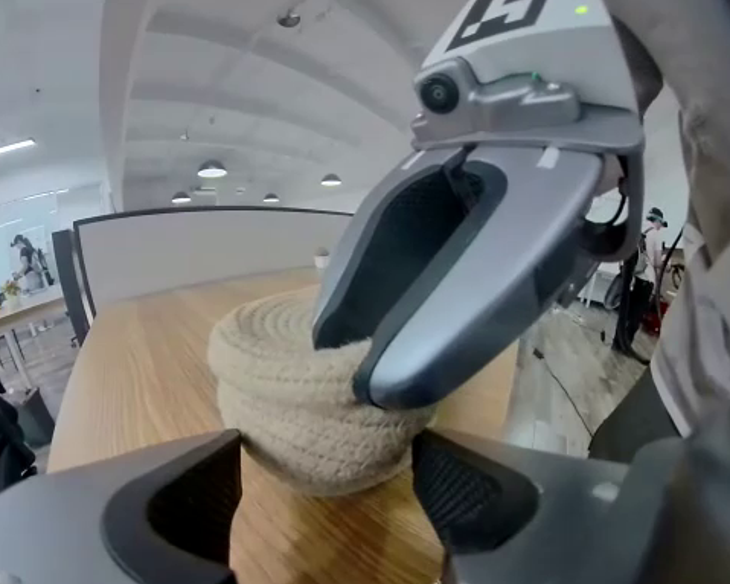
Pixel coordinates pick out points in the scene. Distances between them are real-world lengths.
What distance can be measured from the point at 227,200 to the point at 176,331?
292.04 inches

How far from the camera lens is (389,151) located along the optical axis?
6.306 metres

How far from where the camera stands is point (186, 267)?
60.3cm

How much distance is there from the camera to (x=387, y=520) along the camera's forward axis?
0.083 metres

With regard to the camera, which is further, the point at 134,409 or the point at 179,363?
the point at 179,363

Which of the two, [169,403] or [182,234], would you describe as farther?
[182,234]

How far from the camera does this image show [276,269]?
88.5 cm

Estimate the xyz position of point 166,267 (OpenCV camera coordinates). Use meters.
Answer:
(-0.594, -0.093, 0.553)

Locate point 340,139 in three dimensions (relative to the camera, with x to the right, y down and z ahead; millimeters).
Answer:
(-547, -4101, 5688)

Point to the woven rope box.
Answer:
(308, 417)

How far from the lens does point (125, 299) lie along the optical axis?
459 mm

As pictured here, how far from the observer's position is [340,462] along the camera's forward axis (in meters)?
0.071

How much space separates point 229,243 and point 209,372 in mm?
656

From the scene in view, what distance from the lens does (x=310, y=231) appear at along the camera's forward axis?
3.305 feet

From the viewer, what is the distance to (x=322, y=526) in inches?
3.01

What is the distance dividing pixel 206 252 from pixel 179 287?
0.479ft

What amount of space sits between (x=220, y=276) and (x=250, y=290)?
256 millimetres

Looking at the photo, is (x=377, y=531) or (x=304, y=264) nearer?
(x=377, y=531)
